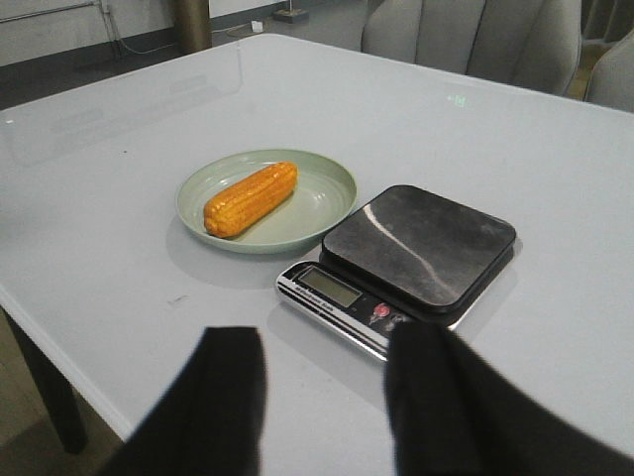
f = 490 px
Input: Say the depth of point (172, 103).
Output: Approx. 81.5 centimetres.
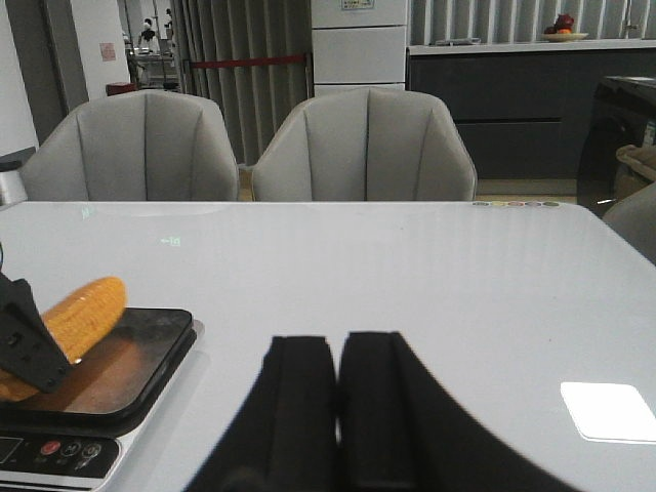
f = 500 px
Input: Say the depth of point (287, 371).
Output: Approx. 10.8 centimetres.
